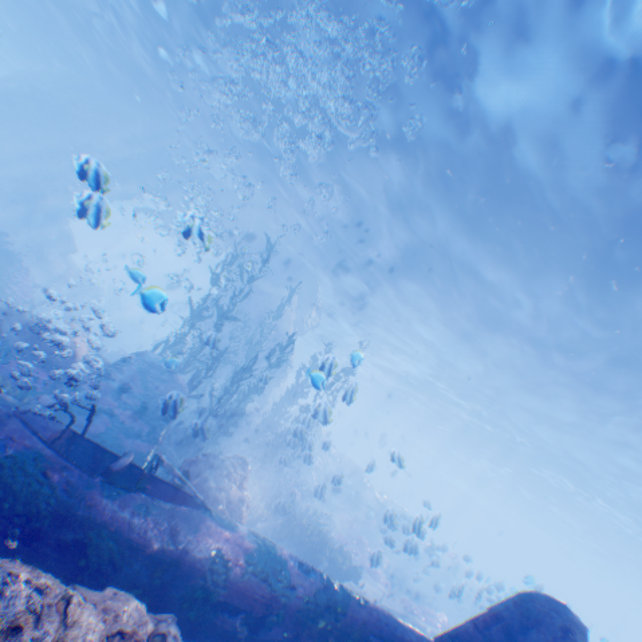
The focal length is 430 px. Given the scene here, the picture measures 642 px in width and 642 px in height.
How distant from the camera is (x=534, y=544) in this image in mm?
68847

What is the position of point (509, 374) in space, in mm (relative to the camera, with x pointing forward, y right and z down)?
(23455, 10070, 2974)

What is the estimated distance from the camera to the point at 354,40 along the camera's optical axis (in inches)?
491

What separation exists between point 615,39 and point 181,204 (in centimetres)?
2615

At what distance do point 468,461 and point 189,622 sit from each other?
49.3m

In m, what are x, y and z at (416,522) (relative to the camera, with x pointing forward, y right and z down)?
(9.51, 2.12, 4.56)

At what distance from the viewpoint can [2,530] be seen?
14.2ft

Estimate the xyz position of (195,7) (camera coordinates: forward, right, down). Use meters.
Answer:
(15.48, -4.46, -10.87)

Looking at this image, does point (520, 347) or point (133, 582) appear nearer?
point (133, 582)

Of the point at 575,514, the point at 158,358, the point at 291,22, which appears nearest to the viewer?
the point at 158,358

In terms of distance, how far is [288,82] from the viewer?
51.1 feet

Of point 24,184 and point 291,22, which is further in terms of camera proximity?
point 24,184

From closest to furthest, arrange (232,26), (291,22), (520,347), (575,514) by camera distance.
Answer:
(291,22) < (232,26) < (520,347) < (575,514)

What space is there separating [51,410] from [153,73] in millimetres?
19529

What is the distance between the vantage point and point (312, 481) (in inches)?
1023

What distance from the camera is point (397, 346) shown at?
31449 millimetres

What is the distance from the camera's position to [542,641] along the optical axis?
206 inches

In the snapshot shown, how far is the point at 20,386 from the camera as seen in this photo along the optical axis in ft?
29.0

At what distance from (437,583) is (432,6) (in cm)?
2058

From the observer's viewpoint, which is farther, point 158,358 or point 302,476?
point 302,476

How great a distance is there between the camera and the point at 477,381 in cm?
2712

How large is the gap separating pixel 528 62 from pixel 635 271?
6.72m

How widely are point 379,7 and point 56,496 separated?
12.5 metres
